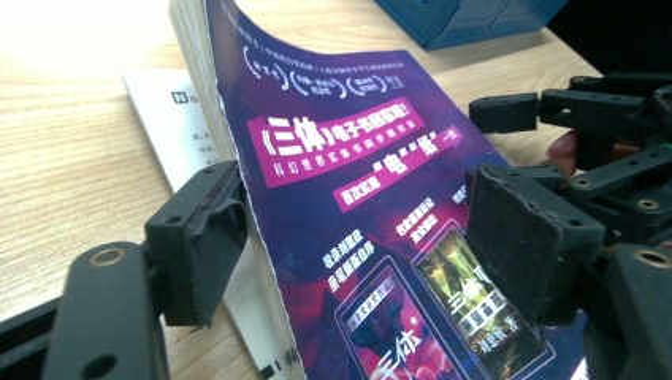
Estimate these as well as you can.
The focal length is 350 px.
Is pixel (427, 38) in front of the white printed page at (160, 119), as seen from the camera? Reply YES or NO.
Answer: NO
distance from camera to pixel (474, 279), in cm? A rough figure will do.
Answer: 15 centimetres
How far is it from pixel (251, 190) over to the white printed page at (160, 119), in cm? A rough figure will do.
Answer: 7 centimetres
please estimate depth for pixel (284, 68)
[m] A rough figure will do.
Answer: 0.17 metres
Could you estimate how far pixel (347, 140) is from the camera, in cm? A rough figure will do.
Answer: 17 centimetres
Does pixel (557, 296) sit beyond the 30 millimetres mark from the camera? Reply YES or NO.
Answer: YES
